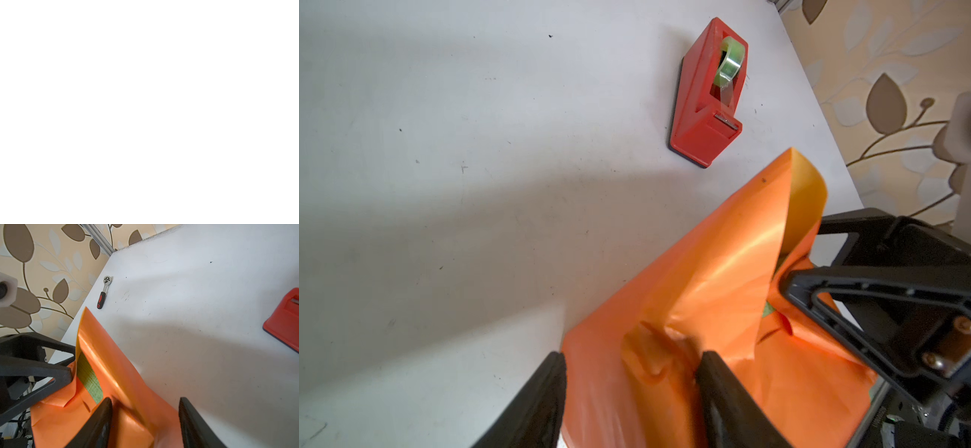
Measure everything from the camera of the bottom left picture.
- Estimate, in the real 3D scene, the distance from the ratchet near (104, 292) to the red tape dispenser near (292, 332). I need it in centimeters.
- approx. 50.1 centimeters
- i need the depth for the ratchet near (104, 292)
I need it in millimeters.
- approx. 480 millimeters
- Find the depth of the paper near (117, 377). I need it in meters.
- approx. 0.088 meters
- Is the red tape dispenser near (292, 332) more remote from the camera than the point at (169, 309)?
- no
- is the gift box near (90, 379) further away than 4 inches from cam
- yes
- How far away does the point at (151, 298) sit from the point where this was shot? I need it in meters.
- approx. 0.327 meters
